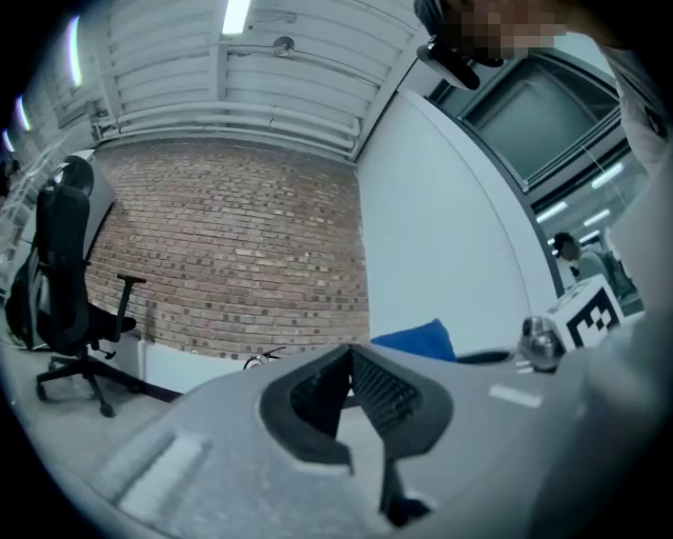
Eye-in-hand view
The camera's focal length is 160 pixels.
> Along the viewing direction, how far away is the surface at (x=210, y=198) (millimeters)? Digits only.
1049
> Along the viewing direction, how far away is the surface at (x=379, y=158) (millimeters)? Digits only.
1387
> Along the viewing direction, how far away is the surface at (x=236, y=157) (millimeters)? Digits only.
1296
> Along the viewing direction, how far away is the surface at (x=335, y=268) (millimeters)? Digits only.
1289
